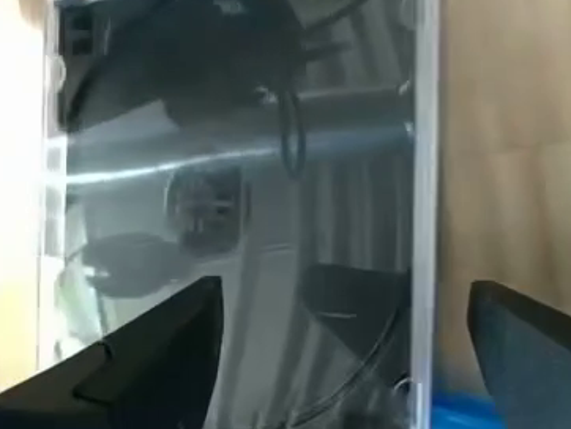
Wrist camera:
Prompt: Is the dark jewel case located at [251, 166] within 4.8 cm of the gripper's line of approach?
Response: yes

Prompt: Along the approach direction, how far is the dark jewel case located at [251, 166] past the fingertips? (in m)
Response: Something like 0.048 m.

